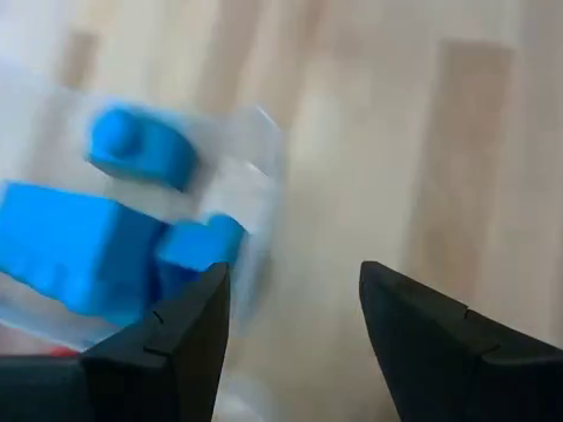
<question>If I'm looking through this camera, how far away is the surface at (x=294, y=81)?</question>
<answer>The surface at (x=294, y=81) sits 11.0 inches from the camera.</answer>
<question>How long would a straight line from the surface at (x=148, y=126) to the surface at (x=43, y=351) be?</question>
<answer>The Euclidean distance from the surface at (x=148, y=126) to the surface at (x=43, y=351) measures 6.9 inches.</answer>
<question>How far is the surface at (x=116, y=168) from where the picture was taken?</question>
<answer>The range from the camera to the surface at (x=116, y=168) is 9.8 inches.</answer>
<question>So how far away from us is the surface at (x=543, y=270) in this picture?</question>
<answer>Relative to the camera, the surface at (x=543, y=270) sits at a depth of 9.3 inches.</answer>
